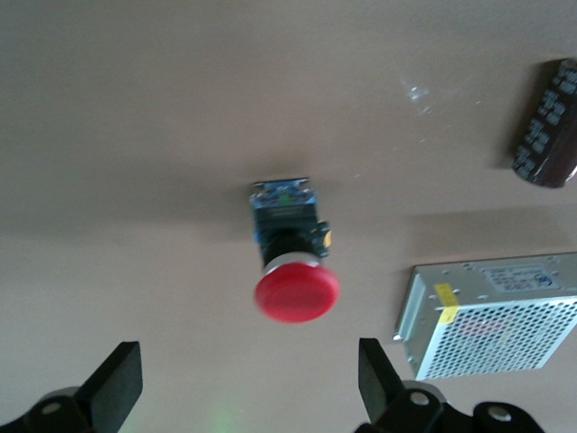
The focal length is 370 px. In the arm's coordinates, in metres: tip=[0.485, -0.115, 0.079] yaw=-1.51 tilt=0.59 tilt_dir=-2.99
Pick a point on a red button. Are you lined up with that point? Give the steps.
Red button: at (296, 290)
Going straight down, the gripper lands at: (249, 220)
Error right in the image ~ 0.021 m
Error up in the image ~ 0.021 m (as if seen from straight overhead; perspective puts the point's pixel below the landing spot)
Image right, in the arm's axes = (cos(yaw), sin(yaw)) = (cos(-1.51), sin(-1.51)) = (0.061, -0.998)
Image up, in the arm's axes = (-sin(yaw), cos(yaw)) = (0.998, 0.061)
Move = error right * image right + error up * image up = 0.021 * (0.061, -0.998) + 0.021 * (0.998, 0.061) = (0.022, -0.020) m
Goal = tip + move = (0.485, -0.115) + (0.022, -0.020) = (0.507, -0.135) m
Distance to move = sqrt(0.022**2 + (-0.020)**2) = 0.030 m
Lined up (within 0.02 m)? 0.030 >= 0.02, so no
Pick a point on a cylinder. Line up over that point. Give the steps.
Cylinder: at (548, 125)
Going straight down, the gripper lands at: (249, 220)
Error right in the image ~ 0.157 m
Error up in the image ~ 0.065 m
Image right, in the arm's axes = (cos(yaw), sin(yaw)) = (cos(-1.51), sin(-1.51)) = (0.061, -0.998)
Image up, in the arm's axes = (-sin(yaw), cos(yaw)) = (0.998, 0.061)
Move = error right * image right + error up * image up = 0.157 * (0.061, -0.998) + 0.065 * (0.998, 0.061) = (0.074, -0.153) m
Goal = tip + move = (0.485, -0.115) + (0.074, -0.153) = (0.559, -0.268) m
Distance to move = sqrt(0.074**2 + (-0.153)**2) = 0.170 m
Lined up before moving (within 0.02 m)? 0.170 >= 0.02, so no
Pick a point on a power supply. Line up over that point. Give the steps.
Power supply: at (492, 314)
Going straight down, the gripper lands at: (249, 220)
Error right in the image ~ 0.161 m
Error up in the image ~ -0.064 m
Image right, in the arm's axes = (cos(yaw), sin(yaw)) = (cos(-1.51), sin(-1.51)) = (0.061, -0.998)
Image up, in the arm's axes = (-sin(yaw), cos(yaw)) = (0.998, 0.061)
Move = error right * image right + error up * image up = 0.161 * (0.061, -0.998) + (-0.064) * (0.998, 0.061) = (-0.054, -0.165) m
Goal = tip + move = (0.485, -0.115) + (-0.054, -0.165) = (0.431, -0.280) m
Distance to move = sqrt((-0.054)**2 + (-0.165)**2) = 0.174 m
Lined up before moving (within 0.02 m)? 0.174 >= 0.02, so no
